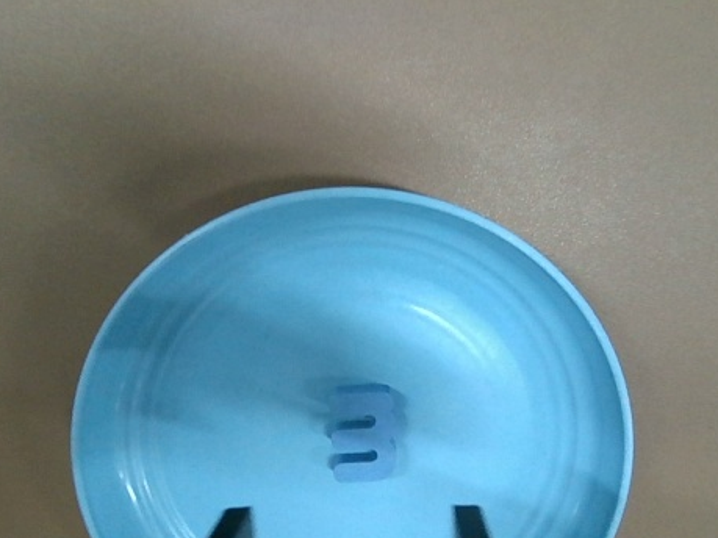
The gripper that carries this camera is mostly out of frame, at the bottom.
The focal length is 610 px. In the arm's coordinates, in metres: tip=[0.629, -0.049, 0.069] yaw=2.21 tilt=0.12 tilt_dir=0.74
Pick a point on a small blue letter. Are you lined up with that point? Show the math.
Small blue letter: at (365, 435)
Spot straight below the gripper: (359, 433)
Error right in the picture ~ 0.002 m
Error up in the picture ~ -0.001 m
Picture right, in the arm's axes = (cos(yaw), sin(yaw)) = (cos(2.21), sin(2.21)) = (-0.597, 0.803)
Picture up, in the arm's axes = (-sin(yaw), cos(yaw)) = (-0.803, -0.597)
Move = error right * picture right + error up * picture up = 0.002 * (-0.597, 0.803) + (-0.001) * (-0.803, -0.597) = (0.000, 0.002) m
Target = tip + move = (0.629, -0.049) + (0.000, 0.002) = (0.629, -0.047) m
Length of the move = sqrt(0.000**2 + 0.002**2) = 0.002 m
Lined up (within 0.02 m)? 0.002 < 0.02, so yes
